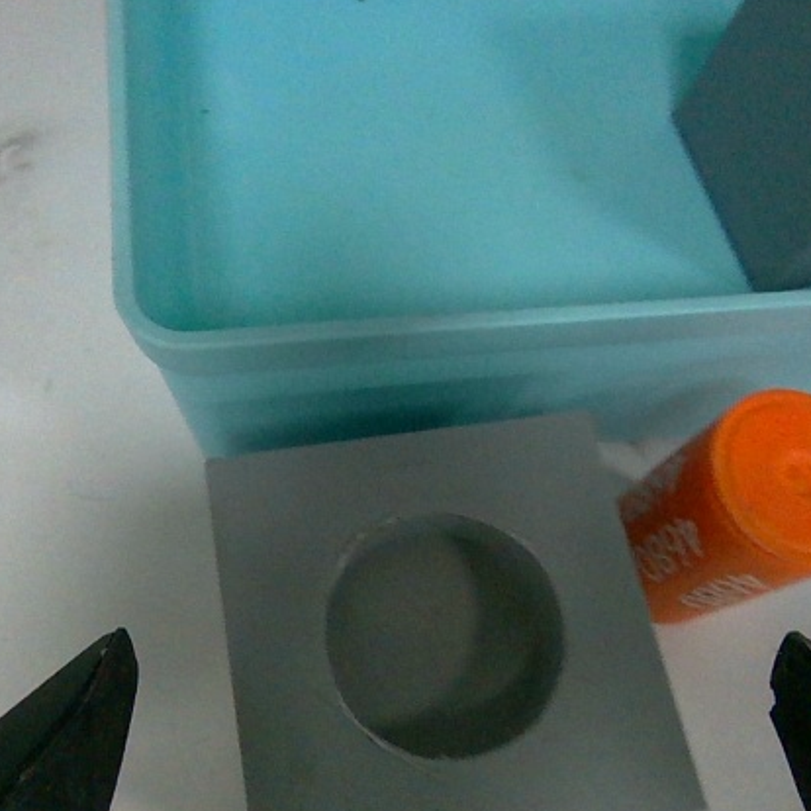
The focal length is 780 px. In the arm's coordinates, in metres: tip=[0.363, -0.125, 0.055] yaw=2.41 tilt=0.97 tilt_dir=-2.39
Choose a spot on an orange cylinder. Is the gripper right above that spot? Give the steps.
Orange cylinder: pixel (774, 494)
Where the gripper would land: (367, 713)
Gap right in the image ~ 0.093 m
Gap up in the image ~ 0.051 m
Image right, in the arm's axes = (cos(yaw), sin(yaw)) = (cos(2.41), sin(2.41)) = (-0.744, 0.668)
Image up, in the arm's axes = (-sin(yaw), cos(yaw)) = (-0.668, -0.744)
Move = gap right * image right + gap up * image up = 0.093 * (-0.744, 0.668) + 0.051 * (-0.668, -0.744) = (-0.103, 0.024) m
New position = tip + move = (0.363, -0.125) + (-0.103, 0.024) = (0.260, -0.101) m
Length of the move = sqrt((-0.103)**2 + 0.024**2) = 0.106 m
Lined up (within 0.02 m)? 0.106 >= 0.02, so no
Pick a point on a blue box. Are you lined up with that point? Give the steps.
Blue box: pixel (400, 210)
Where the gripper would land: (367, 713)
Gap right in the image ~ 0.018 m
Gap up in the image ~ 0.191 m
Image right, in the arm's axes = (cos(yaw), sin(yaw)) = (cos(2.41), sin(2.41)) = (-0.744, 0.668)
Image up, in the arm's axes = (-sin(yaw), cos(yaw)) = (-0.668, -0.744)
Move = gap right * image right + gap up * image up = 0.018 * (-0.744, 0.668) + 0.191 * (-0.668, -0.744) = (-0.141, -0.130) m
New position = tip + move = (0.363, -0.125) + (-0.141, -0.130) = (0.222, -0.255) m
Length of the move = sqrt((-0.141)**2 + (-0.130)**2) = 0.192 m
Lined up (within 0.02 m)? 0.192 >= 0.02, so no
